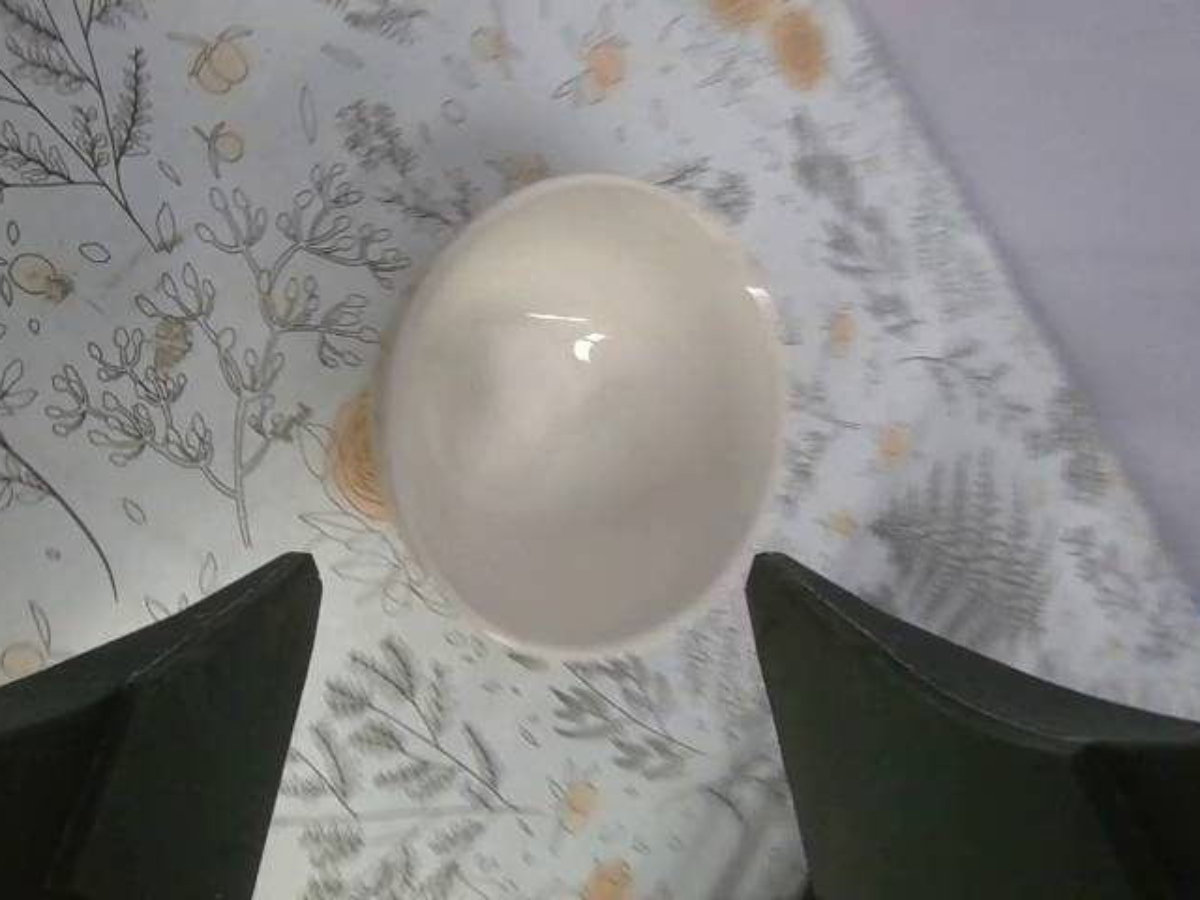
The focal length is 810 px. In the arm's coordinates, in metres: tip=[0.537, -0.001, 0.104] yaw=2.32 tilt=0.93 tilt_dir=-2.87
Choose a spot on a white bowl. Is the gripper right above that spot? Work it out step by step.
White bowl: pixel (582, 398)
Going straight down, the gripper lands at: (371, 501)
Gap right in the picture ≈ 0.062 m
Gap up in the picture ≈ 0.028 m
Picture right, in the arm's axes = (cos(yaw), sin(yaw)) = (cos(2.32), sin(2.32)) = (-0.681, 0.732)
Picture up, in the arm's axes = (-sin(yaw), cos(yaw)) = (-0.732, -0.681)
Move = gap right × picture right + gap up × picture up = 0.062 × (-0.681, 0.732) + 0.028 × (-0.732, -0.681) = (-0.063, 0.026) m
Target = tip + move = (0.537, -0.001) + (-0.063, 0.026) = (0.474, 0.025) m
Distance to move = √((-0.063)² + 0.026²) = 0.068 m
Lined up (within 0.02 m)? 0.068 ≥ 0.02, so no
